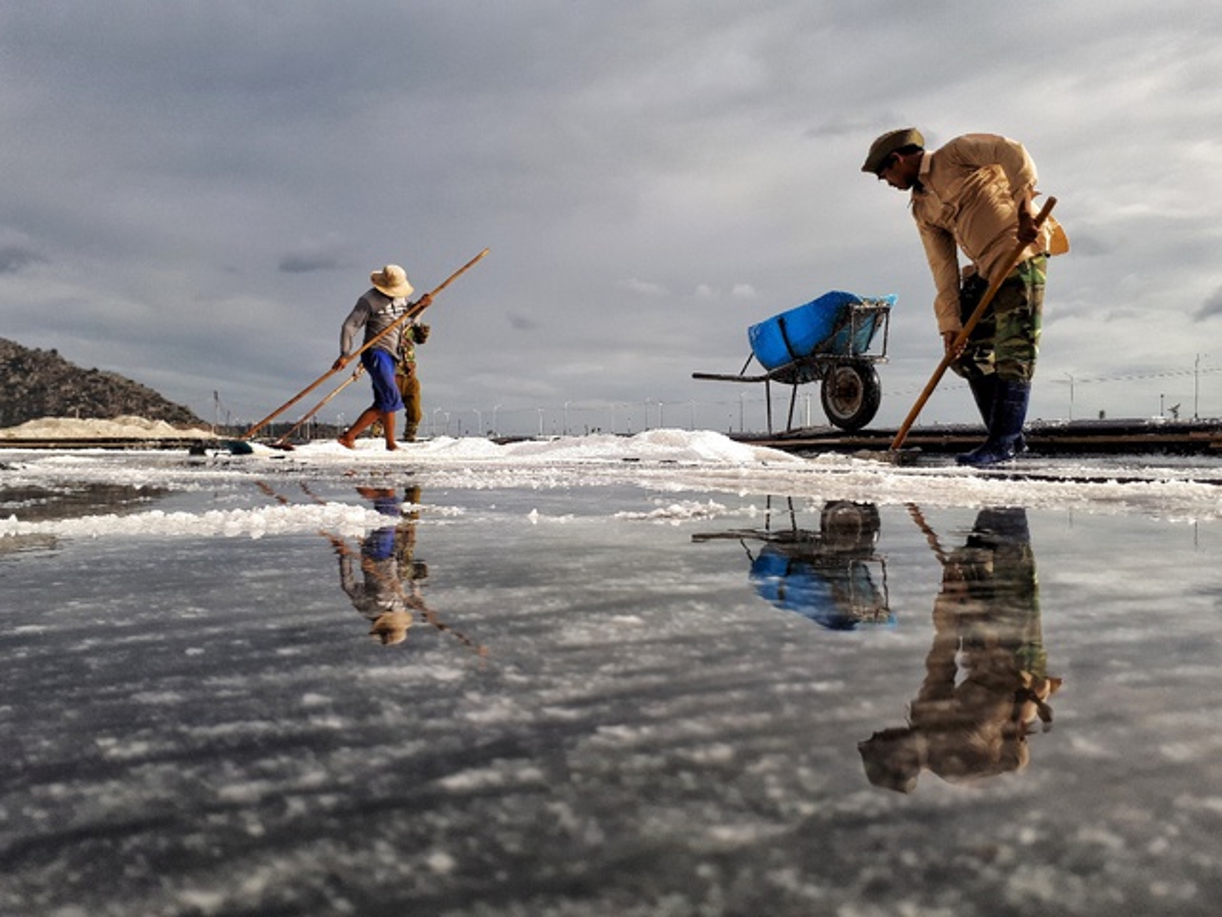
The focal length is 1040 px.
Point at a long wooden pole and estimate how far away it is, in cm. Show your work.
Pixel: (967, 331)
Edges: (890, 449), (1054, 197)
Span in pixels = sqrt((1054 - 890)^2 + (449 - 197)^2) = 301 px
Physical span ≈ 136.5 cm
Distance = focal length * physical span / span in pixels = 1040 * 136.5 / 301 = 471.6 cm
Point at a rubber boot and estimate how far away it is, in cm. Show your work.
Pixel: (1003, 426)
Edges: (980, 467), (1024, 383)
Span in pixels = sqrt((1024 - 980)^2 + (467 - 383)^2) = 95 px
Physical span ≈ 41.3 cm
Distance = focal length * physical span / span in pixels = 1040 * 41.3 / 95 = 452.1 cm
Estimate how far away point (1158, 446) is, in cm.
618.6
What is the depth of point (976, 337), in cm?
479.3
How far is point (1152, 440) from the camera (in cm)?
616.5
